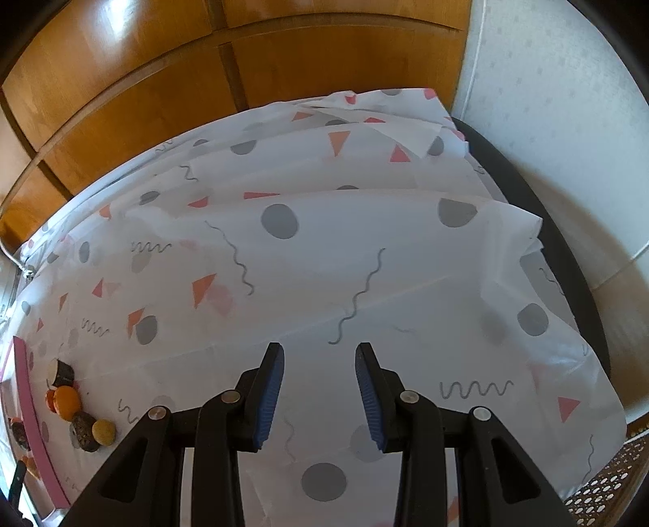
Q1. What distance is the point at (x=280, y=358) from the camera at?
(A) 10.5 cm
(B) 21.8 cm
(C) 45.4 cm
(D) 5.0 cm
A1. (A) 10.5 cm

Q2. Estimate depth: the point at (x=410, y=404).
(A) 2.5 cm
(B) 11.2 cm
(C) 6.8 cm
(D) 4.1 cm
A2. (C) 6.8 cm

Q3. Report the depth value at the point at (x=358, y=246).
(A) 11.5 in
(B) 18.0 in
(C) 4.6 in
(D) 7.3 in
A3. (D) 7.3 in

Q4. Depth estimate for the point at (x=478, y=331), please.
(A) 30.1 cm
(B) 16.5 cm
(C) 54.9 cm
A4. (B) 16.5 cm

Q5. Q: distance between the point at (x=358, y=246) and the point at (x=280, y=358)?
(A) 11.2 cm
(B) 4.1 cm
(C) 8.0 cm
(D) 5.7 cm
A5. (A) 11.2 cm

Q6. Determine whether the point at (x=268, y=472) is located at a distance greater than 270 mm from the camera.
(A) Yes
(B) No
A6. (B) No

